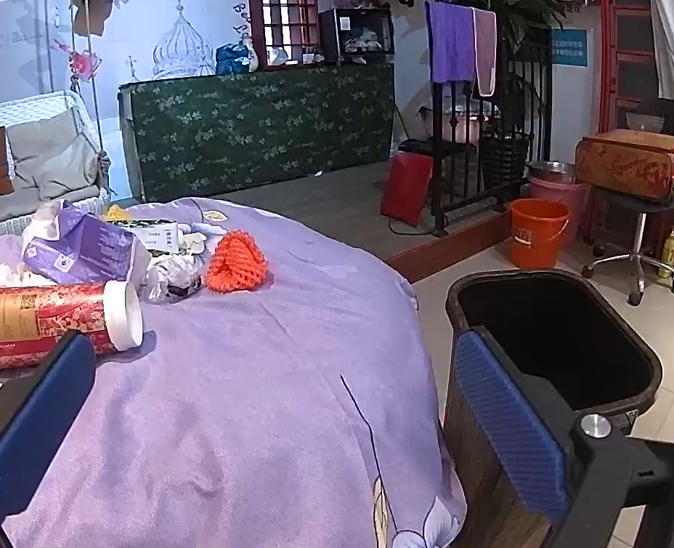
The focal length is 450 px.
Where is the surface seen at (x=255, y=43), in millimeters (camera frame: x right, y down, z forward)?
(-561, -1640, 2871)

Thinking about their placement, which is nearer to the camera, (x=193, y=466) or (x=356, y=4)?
(x=193, y=466)

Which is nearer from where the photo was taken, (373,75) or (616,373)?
(616,373)

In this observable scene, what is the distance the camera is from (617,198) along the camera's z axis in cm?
150.2

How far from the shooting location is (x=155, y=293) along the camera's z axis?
50.2 cm

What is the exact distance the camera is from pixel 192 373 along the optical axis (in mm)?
358

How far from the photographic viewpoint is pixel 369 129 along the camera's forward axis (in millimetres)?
3131

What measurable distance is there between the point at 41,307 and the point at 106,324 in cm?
6.6

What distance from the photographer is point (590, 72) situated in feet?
6.466

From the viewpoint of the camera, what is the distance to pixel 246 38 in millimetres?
2856

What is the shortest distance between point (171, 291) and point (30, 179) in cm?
167.7

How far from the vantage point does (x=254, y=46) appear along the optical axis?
9.446ft

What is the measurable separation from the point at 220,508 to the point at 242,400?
95 mm

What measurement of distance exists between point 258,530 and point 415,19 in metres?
3.289

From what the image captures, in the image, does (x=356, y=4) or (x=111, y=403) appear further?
(x=356, y=4)

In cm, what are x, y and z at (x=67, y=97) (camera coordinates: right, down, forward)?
(-129.8, -83.3, 176.3)

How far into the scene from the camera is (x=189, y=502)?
10.03 inches

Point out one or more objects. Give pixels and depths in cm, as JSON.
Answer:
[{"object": "green-draped counter", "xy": [263, 123], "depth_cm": 267.3}]
